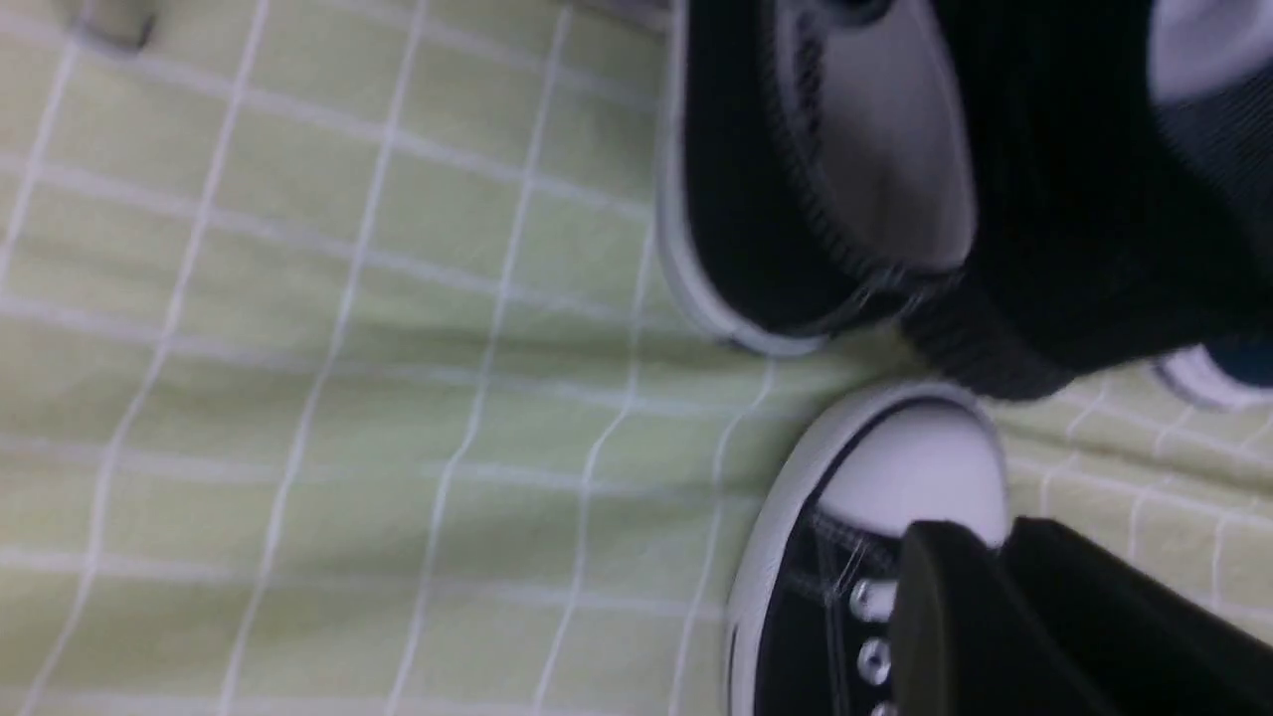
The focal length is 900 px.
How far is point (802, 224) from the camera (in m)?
0.219
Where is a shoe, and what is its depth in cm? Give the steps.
Location: (819, 212)
Endpoints: (659, 178), (971, 178)
Apparent span = 971 - 659 = 312 px
Physical span: about 8.2 cm
Distance from the camera = focal length * physical span / apparent span = 900 * 8.2 / 312 = 23.7 cm
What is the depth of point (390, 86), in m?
0.312
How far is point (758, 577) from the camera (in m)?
0.313
